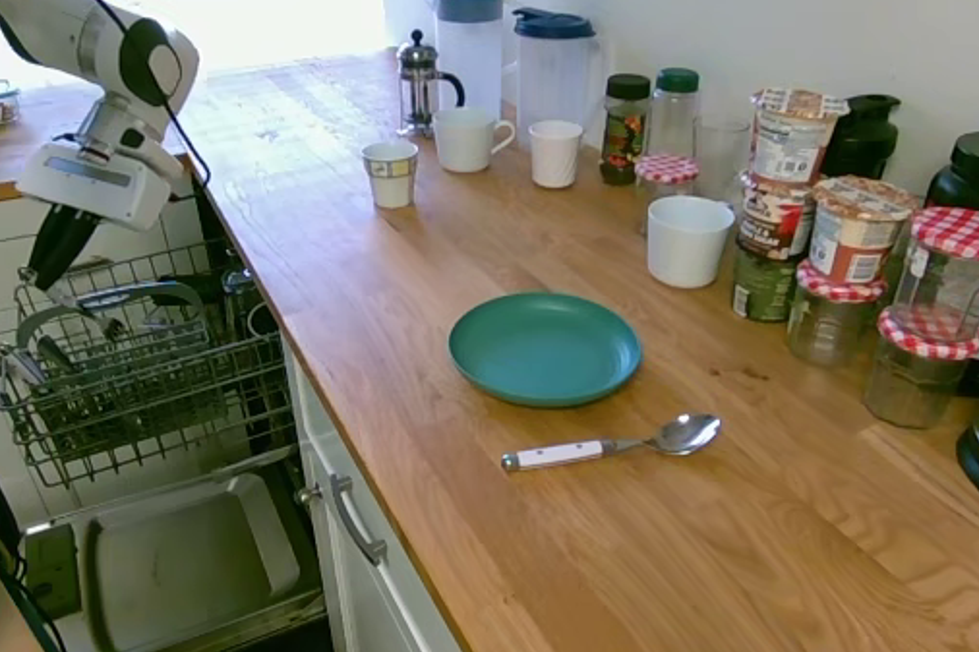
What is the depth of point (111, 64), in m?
0.818
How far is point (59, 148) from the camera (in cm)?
92.2
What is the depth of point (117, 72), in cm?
82.3
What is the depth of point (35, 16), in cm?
81.3
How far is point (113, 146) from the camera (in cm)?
87.4
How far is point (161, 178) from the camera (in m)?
0.880
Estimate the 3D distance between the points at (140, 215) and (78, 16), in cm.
21.8
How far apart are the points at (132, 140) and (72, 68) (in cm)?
9.4
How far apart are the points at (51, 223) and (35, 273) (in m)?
0.063
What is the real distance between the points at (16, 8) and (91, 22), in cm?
7.5
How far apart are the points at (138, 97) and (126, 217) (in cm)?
14.1
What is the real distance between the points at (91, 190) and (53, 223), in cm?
6.3
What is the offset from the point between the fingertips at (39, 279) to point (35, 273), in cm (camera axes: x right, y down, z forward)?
-0.4, -0.7, -0.1
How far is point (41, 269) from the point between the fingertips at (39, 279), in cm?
1.7
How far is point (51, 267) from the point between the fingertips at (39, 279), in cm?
2.2
